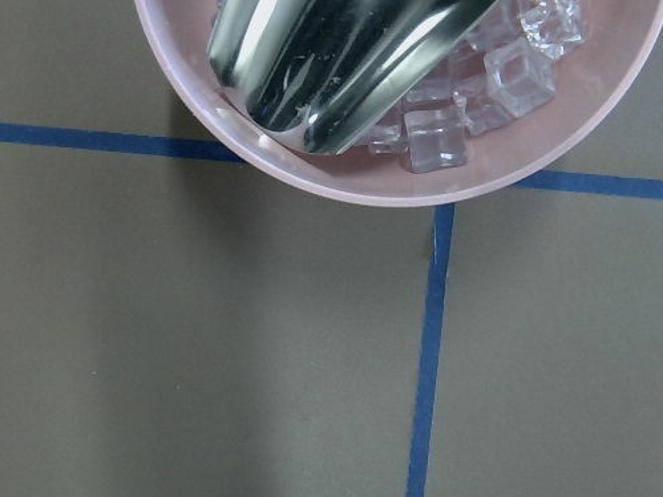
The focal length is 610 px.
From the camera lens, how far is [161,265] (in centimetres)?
32.7

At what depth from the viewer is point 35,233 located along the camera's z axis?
32.4 centimetres

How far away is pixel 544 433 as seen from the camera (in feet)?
1.117

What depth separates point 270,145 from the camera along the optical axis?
0.250 meters

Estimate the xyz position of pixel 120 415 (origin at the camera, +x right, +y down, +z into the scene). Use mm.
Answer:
(-116, 92, 335)

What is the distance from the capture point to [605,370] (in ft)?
1.108

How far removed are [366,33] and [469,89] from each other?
5.8 cm

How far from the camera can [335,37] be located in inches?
9.78

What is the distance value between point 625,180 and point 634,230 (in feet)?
0.089

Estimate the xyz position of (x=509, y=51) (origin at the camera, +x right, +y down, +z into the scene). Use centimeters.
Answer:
(7.8, -8.6, 27.0)

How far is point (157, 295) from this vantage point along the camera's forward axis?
0.329 meters

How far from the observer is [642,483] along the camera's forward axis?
344 mm

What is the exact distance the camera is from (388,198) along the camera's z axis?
23.4cm

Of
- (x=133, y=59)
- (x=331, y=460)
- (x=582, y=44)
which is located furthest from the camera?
(x=331, y=460)

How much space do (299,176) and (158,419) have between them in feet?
0.591

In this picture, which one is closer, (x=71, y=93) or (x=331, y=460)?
(x=71, y=93)

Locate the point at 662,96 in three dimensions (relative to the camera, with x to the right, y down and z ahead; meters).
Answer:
(0.171, -0.079, 0.324)

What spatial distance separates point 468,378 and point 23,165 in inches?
10.42

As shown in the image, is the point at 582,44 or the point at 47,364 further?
the point at 47,364

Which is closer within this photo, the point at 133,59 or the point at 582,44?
the point at 582,44

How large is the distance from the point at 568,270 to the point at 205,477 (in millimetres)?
226

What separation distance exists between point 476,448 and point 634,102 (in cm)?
20.1

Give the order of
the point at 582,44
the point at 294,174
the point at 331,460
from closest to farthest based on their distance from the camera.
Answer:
the point at 294,174 → the point at 582,44 → the point at 331,460
